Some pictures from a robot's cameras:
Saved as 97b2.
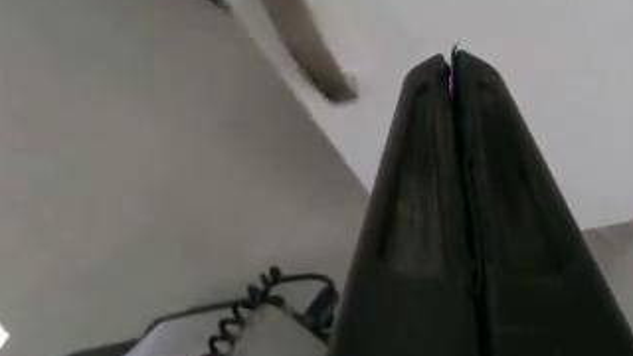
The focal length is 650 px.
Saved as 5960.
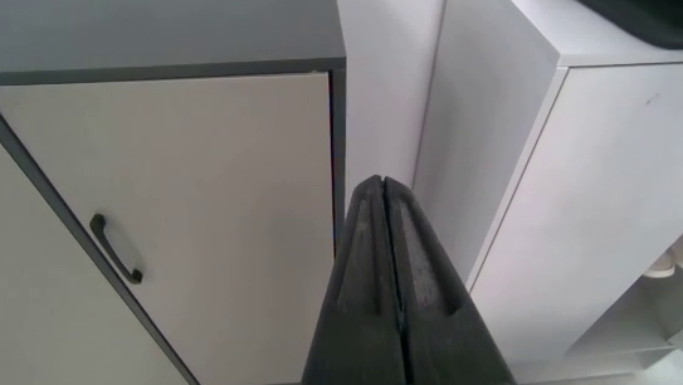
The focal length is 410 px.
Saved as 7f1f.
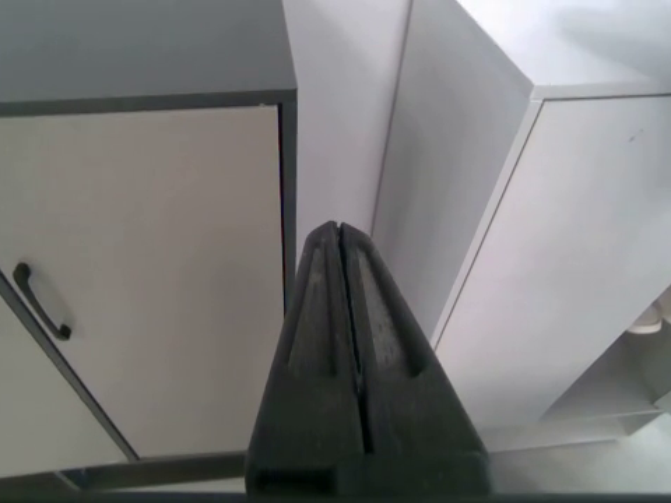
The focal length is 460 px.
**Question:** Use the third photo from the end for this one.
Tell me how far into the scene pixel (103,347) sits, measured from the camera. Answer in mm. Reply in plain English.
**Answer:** Looks like 1107mm.

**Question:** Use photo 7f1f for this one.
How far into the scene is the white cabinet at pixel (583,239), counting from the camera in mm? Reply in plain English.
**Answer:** 483mm from the camera.

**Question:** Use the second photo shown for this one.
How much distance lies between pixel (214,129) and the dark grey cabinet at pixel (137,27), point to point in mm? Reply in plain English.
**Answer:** Just about 98mm.

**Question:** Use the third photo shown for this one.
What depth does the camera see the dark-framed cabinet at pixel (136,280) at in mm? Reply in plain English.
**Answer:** Somewhere near 431mm.

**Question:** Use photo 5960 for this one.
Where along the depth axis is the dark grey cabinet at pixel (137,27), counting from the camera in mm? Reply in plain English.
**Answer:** That's 340mm.

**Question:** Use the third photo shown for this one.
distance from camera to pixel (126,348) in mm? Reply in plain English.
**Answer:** It's 520mm away.

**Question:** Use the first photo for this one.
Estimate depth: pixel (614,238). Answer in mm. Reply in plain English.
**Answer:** Somewhere near 868mm.

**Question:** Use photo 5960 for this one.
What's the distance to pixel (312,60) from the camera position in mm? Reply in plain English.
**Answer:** Around 324mm.

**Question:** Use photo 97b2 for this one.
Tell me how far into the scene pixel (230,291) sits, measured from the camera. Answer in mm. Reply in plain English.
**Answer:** It's 1067mm away.

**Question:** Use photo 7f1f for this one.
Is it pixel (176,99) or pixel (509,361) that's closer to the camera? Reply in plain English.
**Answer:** It's pixel (176,99).

